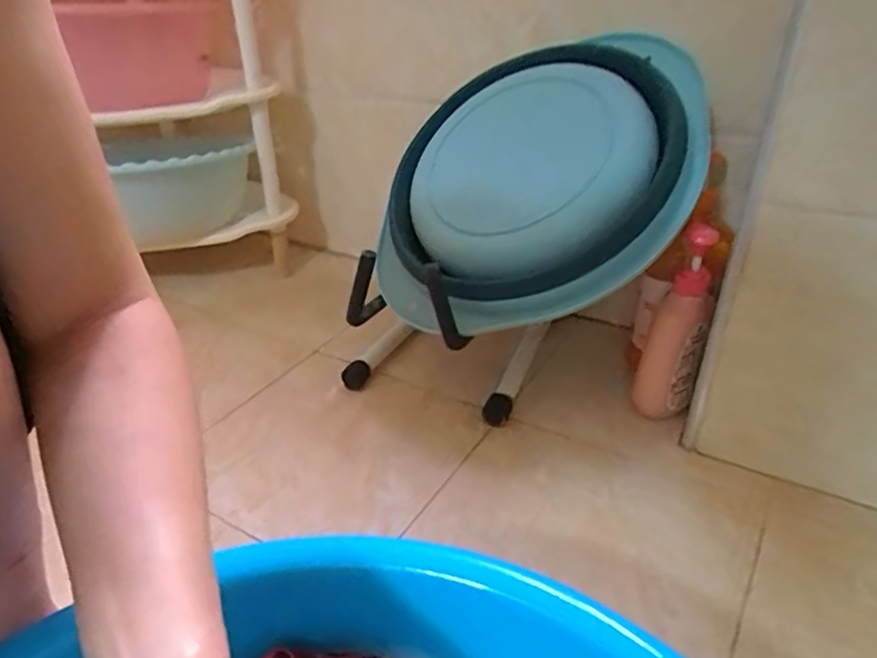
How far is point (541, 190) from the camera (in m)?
0.661
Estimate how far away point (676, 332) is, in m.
0.694
